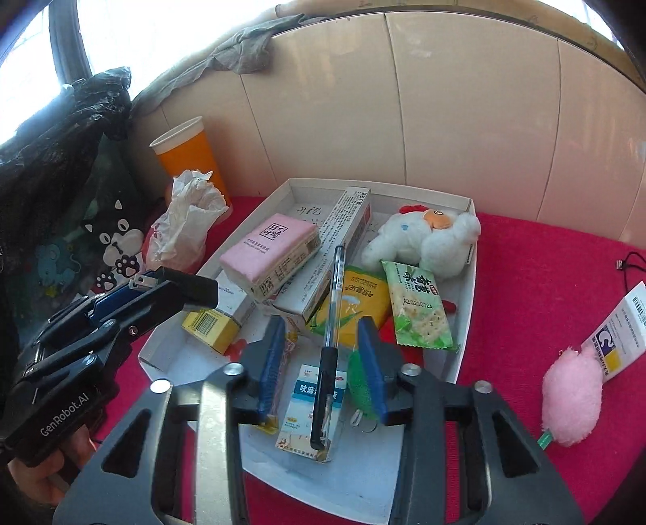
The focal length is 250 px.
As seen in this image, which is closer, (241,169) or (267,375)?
(267,375)

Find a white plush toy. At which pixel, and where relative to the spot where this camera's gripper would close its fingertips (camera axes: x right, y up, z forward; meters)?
[428,240], offset (0.087, 0.055, 0.059)

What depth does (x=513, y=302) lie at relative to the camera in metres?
0.183

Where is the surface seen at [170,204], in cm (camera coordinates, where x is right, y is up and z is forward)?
(-15.4, 6.1, 21.9)

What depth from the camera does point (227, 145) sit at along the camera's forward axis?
0.349 metres

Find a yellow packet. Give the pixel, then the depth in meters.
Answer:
(357,301), 0.192 meters

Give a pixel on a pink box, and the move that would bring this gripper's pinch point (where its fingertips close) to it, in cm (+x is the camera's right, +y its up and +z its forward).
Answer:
(269,250), offset (-3.9, 4.6, 5.4)

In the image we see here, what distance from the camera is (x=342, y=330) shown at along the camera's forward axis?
0.580 ft

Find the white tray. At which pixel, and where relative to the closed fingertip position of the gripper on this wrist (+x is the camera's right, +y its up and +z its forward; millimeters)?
(470, 291), offset (113, 16, 34)

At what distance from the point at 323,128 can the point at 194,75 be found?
222 millimetres

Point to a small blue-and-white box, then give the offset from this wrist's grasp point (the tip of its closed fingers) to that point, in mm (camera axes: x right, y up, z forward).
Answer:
(301,408), offset (-14, -61, 19)

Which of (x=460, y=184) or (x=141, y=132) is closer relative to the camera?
(x=460, y=184)

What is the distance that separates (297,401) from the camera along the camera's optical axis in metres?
0.152

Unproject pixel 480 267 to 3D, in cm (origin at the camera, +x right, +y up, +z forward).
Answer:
(16.6, -0.3, 22.0)

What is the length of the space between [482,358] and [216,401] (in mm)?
194

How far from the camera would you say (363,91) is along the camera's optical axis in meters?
0.228

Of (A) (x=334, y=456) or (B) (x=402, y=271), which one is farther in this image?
(B) (x=402, y=271)

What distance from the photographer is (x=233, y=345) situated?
0.223 metres

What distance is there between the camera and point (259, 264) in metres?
0.175

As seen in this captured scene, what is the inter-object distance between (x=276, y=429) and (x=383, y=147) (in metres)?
0.311

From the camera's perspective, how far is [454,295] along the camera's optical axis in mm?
202

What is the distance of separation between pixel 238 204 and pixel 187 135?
16.2cm

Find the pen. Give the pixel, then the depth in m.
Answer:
[332, 323], 0.123 m
